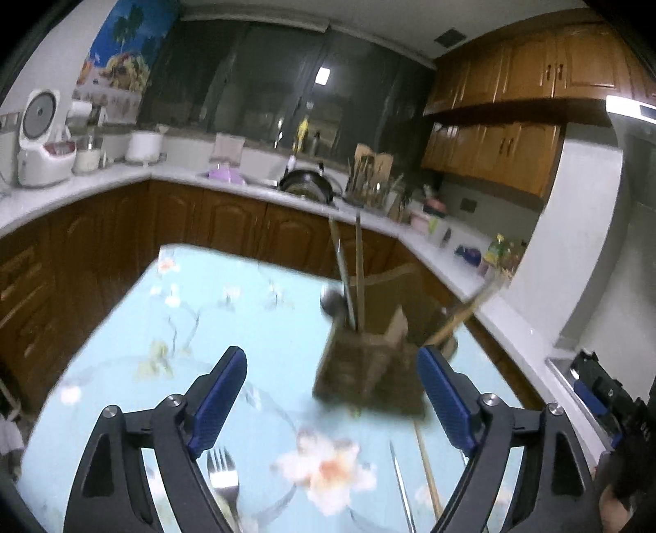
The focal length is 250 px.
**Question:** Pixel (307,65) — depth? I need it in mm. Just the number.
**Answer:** 1375

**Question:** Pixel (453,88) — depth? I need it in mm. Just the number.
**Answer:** 1193

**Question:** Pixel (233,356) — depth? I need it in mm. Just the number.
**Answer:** 99

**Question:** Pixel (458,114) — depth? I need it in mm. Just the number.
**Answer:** 1228

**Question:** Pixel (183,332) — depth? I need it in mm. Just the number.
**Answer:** 325

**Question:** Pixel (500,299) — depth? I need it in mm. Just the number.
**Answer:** 867

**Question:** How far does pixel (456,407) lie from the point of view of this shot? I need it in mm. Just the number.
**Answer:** 71

